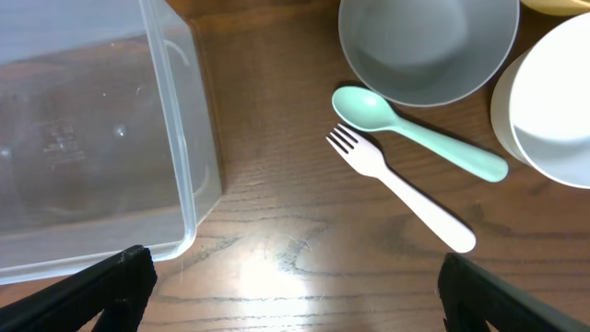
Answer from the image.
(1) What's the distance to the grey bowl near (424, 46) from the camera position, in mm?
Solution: 248 mm from the camera.
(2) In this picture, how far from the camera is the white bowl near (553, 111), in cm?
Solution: Somewhere near 24.6 cm.
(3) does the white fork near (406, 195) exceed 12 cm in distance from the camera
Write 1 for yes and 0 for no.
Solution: 1
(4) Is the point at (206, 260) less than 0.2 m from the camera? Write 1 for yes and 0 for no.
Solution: 0
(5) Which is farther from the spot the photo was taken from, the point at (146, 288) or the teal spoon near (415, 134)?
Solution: The teal spoon near (415, 134) is the farther one.
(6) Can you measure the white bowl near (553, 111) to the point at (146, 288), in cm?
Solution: Close to 31.5 cm.
